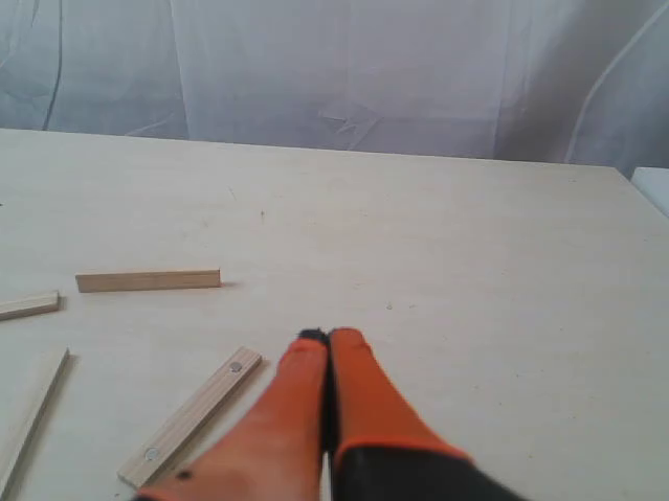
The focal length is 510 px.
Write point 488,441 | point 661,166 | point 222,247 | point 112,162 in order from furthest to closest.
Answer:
1. point 661,166
2. point 112,162
3. point 222,247
4. point 488,441

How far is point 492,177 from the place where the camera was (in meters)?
0.64

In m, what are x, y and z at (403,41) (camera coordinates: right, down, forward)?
(0.097, -0.296, 0.721)

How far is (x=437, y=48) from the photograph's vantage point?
2.380 ft

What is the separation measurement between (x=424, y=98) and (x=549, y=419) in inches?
21.49

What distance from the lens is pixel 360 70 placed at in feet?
2.46

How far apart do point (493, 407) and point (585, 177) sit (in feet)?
1.37

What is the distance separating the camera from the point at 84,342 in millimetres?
371

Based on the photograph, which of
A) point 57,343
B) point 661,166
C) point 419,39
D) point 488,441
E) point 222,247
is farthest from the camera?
point 661,166

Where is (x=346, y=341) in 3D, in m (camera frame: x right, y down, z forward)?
(0.002, 0.019, 0.109)

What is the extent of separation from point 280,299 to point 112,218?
0.684ft

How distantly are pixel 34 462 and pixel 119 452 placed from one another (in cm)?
4.6

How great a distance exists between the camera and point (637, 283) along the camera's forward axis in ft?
1.52

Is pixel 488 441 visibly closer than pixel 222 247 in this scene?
Yes

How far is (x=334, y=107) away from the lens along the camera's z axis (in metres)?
0.78

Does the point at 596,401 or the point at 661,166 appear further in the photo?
the point at 661,166

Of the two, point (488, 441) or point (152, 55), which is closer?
point (488, 441)

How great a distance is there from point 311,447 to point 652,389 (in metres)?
0.37

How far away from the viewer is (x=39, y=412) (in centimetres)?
32.2

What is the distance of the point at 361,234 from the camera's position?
0.51 metres

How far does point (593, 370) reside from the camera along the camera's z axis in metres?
0.38

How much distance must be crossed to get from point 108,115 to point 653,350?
2.566ft

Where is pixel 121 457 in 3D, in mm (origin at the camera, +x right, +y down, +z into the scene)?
(-121, 118, 301)
